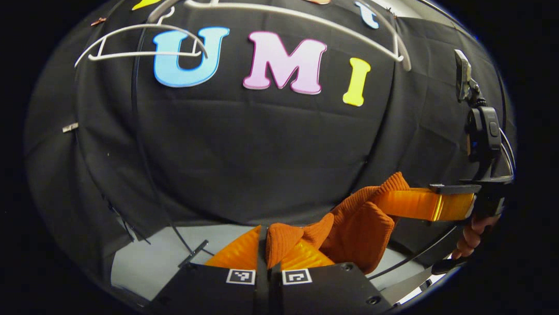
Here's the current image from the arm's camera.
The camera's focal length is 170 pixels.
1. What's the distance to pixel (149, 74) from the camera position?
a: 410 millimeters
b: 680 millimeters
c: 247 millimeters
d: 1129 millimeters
a: 410 millimeters
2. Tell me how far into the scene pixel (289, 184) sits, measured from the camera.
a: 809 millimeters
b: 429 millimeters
a: 809 millimeters
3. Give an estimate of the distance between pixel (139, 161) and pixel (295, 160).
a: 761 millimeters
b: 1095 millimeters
a: 761 millimeters
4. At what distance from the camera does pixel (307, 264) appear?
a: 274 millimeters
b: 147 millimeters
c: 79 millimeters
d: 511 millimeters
c: 79 millimeters
